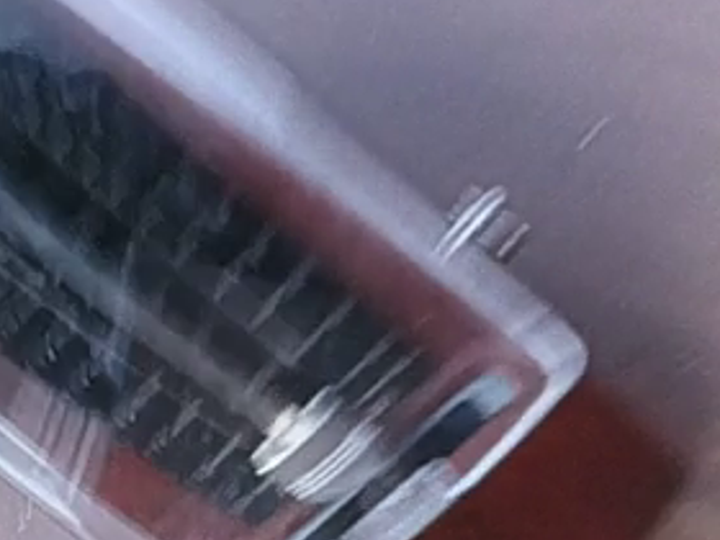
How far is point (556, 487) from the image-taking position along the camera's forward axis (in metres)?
0.203

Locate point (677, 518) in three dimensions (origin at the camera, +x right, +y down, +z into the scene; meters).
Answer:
(0.072, 0.057, 0.185)

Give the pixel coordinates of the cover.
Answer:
(96,294)

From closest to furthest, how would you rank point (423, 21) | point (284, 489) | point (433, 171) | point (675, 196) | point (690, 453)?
1. point (284, 489)
2. point (690, 453)
3. point (675, 196)
4. point (433, 171)
5. point (423, 21)

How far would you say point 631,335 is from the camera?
21.3 cm

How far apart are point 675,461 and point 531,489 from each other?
0.036 metres

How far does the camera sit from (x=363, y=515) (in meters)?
0.141

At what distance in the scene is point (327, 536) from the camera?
141 mm

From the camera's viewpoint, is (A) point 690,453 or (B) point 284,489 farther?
(A) point 690,453

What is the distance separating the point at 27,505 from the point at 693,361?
226mm

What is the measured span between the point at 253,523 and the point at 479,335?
1.92 inches

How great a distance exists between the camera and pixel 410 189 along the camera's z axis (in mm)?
274

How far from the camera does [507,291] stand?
239 millimetres

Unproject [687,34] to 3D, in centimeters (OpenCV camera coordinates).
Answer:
(10.1, -7.4, 25.2)

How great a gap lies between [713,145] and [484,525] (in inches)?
4.80

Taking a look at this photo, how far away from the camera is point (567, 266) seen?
9.16 inches

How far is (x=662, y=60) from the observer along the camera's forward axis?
252 millimetres

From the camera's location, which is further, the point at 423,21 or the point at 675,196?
the point at 423,21
